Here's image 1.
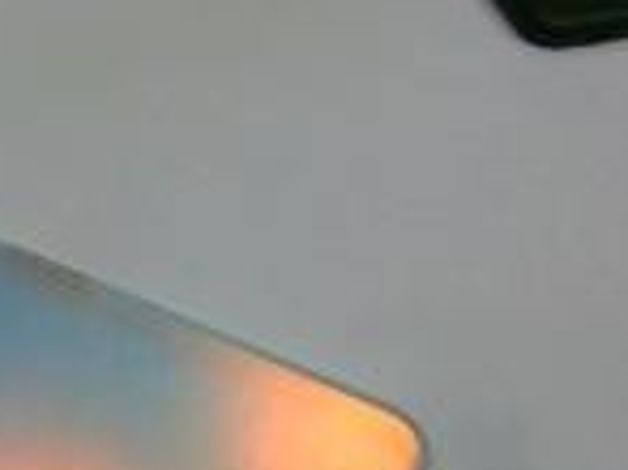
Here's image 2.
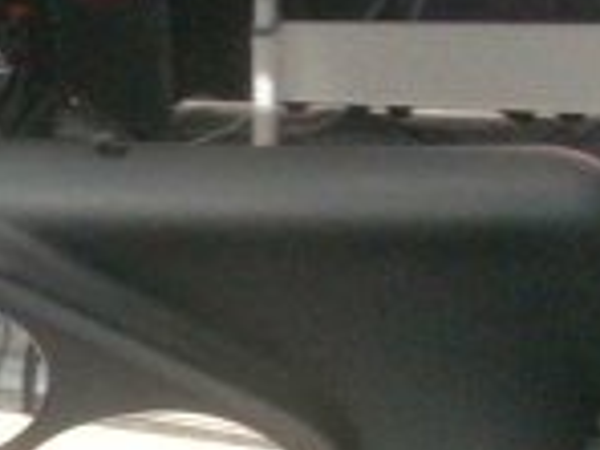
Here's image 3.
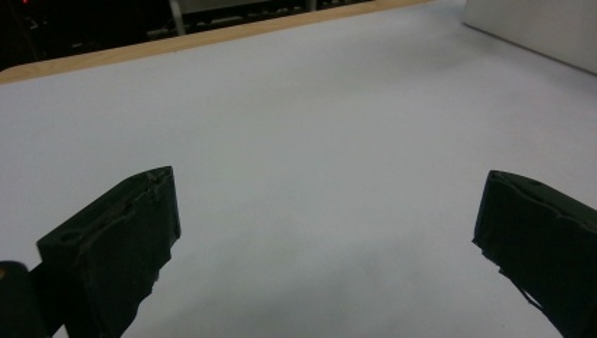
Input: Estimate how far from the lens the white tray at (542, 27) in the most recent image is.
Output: Roughly 34.4 cm.
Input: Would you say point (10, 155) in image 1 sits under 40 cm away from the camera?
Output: Yes
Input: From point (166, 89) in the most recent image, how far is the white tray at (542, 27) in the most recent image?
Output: It comes to 41.7 cm.
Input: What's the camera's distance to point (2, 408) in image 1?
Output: About 20.8 cm from the camera.
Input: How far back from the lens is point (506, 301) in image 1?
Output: It's roughly 24.5 cm from the lens.
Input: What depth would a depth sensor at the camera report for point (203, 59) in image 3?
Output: I'd say 34.7 cm.
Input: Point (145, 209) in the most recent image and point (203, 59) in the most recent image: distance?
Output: Around 31.2 cm.
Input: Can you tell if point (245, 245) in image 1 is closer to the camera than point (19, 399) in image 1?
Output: No
